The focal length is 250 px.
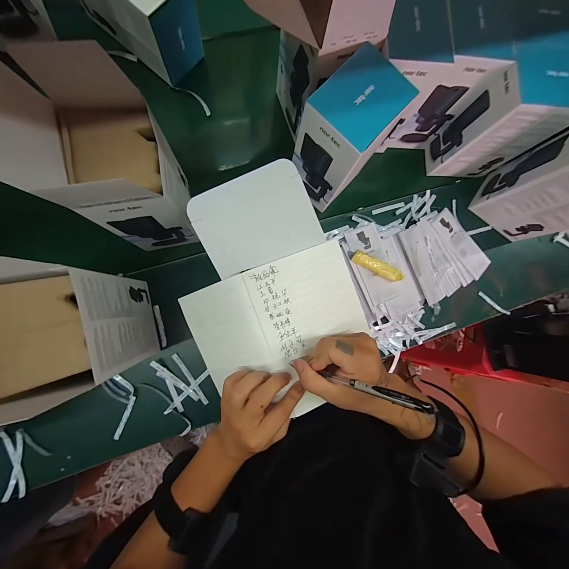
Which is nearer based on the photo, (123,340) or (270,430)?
(270,430)

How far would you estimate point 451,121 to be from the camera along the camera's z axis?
0.554 m

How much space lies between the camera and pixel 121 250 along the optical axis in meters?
0.683

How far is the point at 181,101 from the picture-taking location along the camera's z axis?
0.636 m

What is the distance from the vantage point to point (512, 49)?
0.414m

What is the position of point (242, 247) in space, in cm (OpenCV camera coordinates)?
(-5.3, -4.7, 31.7)

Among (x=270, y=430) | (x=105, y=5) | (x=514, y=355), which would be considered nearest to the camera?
(x=270, y=430)

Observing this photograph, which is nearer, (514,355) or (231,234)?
(231,234)

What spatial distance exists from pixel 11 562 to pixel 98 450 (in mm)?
925

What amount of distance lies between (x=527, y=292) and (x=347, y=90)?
2.236 feet

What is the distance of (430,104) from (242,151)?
131.0 cm

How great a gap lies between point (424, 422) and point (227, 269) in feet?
0.931

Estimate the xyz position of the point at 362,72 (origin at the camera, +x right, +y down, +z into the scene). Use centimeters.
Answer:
(11.6, -31.6, 37.2)

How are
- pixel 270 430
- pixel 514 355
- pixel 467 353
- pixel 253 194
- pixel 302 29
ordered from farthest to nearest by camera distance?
1. pixel 467 353
2. pixel 514 355
3. pixel 302 29
4. pixel 253 194
5. pixel 270 430

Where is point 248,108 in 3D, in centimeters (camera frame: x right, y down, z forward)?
(-20.4, -99.6, 141.4)

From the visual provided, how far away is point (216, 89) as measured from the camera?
1.268 metres

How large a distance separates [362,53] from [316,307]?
1.289 feet

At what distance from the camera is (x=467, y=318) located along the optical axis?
616 mm

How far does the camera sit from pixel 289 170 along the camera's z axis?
308 millimetres

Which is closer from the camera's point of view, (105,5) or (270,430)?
(270,430)

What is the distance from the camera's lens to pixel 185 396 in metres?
0.524

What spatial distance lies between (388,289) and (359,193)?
0.412 m

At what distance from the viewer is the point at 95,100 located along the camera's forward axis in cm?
31.9
